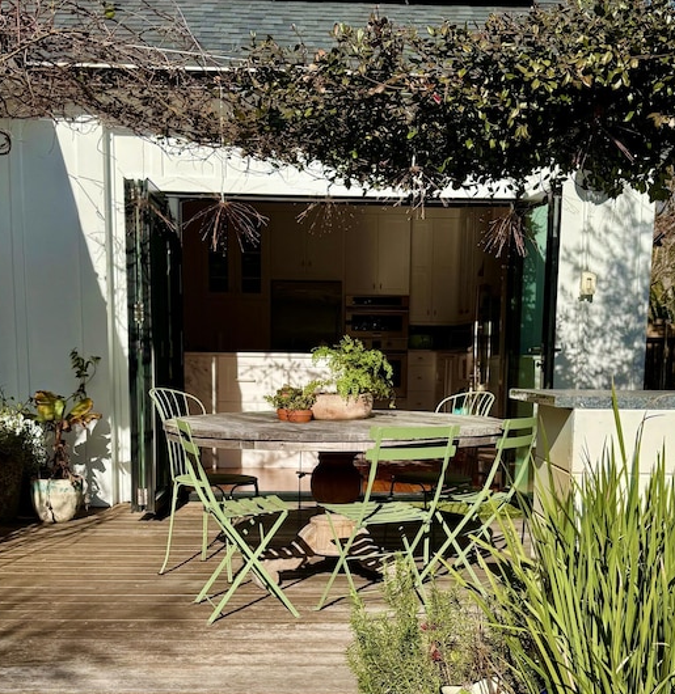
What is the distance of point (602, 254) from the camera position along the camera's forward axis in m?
4.95

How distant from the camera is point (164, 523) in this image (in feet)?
15.2

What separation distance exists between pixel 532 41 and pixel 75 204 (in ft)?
11.5

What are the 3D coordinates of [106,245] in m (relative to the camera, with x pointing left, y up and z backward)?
(1.68, 0.74, -4.98)

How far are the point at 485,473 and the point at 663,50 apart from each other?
4.07 metres

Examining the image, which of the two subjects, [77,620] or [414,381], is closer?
[77,620]

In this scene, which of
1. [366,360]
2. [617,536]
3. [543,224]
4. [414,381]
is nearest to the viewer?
[617,536]

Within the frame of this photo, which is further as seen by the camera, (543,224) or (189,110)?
(543,224)

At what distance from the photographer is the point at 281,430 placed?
10.7 ft

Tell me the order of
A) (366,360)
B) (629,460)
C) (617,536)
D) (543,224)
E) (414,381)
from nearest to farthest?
1. (617,536)
2. (629,460)
3. (366,360)
4. (543,224)
5. (414,381)

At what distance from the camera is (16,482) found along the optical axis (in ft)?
15.1

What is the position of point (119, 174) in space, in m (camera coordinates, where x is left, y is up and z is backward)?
(1.58, 1.26, -4.98)

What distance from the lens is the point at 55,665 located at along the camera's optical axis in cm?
251

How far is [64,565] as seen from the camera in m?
3.75

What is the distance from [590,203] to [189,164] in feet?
9.71

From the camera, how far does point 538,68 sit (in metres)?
2.54

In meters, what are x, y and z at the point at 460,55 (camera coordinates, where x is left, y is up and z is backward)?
(-0.51, 1.19, -2.77)

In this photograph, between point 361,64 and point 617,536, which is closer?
point 617,536

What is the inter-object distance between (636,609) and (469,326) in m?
6.56

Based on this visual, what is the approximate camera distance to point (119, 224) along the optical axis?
500 centimetres

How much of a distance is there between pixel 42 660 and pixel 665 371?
6316 mm

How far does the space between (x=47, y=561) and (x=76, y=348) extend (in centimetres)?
171

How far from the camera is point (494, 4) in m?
5.49
